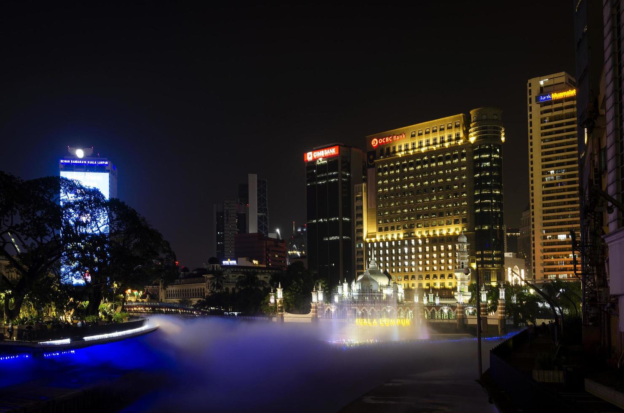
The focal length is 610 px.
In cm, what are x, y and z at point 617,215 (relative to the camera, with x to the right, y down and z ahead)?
(1378, 41, 2759)

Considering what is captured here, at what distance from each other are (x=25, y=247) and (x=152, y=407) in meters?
32.6

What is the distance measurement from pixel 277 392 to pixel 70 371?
17.1m

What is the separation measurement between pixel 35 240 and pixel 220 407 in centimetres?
3560

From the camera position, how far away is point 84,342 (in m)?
65.6

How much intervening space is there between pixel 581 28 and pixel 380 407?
30447 millimetres

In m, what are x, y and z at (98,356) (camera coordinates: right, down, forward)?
(-22.10, 15.54, 63.34)

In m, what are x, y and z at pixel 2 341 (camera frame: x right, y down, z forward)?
(-28.89, 12.57, 57.00)

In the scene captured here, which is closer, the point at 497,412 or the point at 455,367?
the point at 497,412

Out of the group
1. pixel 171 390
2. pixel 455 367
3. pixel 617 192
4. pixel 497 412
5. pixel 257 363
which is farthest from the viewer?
pixel 257 363

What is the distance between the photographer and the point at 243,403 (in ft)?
152

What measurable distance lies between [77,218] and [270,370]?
3218cm

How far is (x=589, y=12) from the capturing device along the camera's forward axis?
39938mm

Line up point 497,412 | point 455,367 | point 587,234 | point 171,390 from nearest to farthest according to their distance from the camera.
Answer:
point 497,412 → point 587,234 → point 171,390 → point 455,367

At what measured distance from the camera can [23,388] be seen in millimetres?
37656

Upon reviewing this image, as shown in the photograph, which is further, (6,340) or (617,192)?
(6,340)

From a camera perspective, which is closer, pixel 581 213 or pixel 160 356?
pixel 581 213

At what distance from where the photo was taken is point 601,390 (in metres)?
25.1

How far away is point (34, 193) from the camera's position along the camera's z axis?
224 feet

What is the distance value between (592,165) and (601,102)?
4394 mm

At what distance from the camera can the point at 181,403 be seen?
45.8 meters

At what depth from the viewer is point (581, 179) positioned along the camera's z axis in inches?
2028

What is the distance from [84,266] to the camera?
77.9 metres
